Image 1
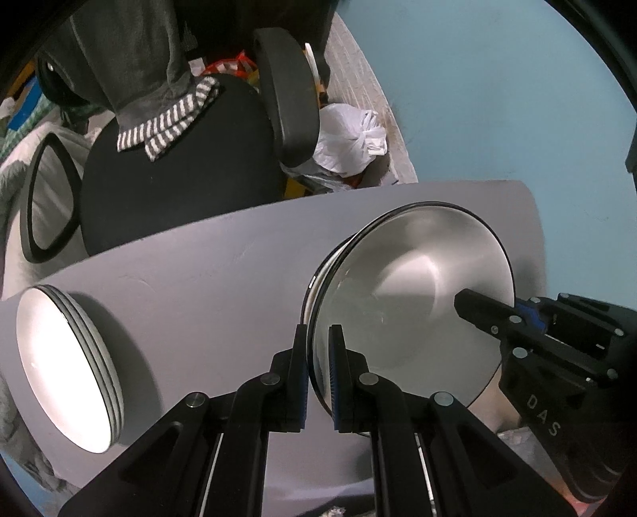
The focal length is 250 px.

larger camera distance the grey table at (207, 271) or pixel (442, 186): pixel (442, 186)
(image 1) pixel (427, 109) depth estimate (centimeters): 37.0
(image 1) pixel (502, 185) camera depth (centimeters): 20.4
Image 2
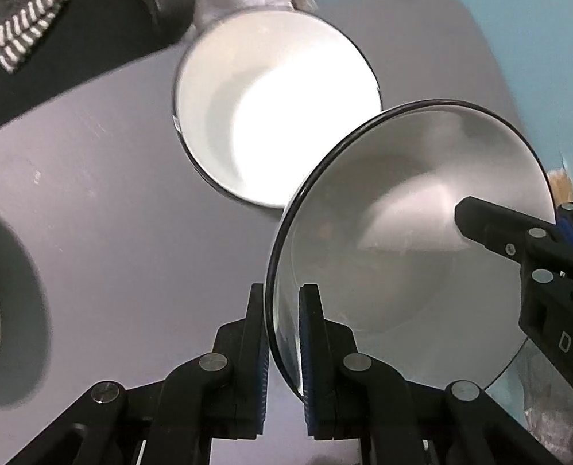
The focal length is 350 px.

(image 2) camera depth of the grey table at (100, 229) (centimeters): 21.5
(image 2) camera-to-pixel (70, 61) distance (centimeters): 40.3
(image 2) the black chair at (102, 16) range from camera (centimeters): 40.7
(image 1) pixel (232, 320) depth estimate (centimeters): 16.7
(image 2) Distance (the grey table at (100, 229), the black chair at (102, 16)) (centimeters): 40.3
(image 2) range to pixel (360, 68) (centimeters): 18.7
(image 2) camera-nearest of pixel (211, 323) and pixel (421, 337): pixel (421, 337)
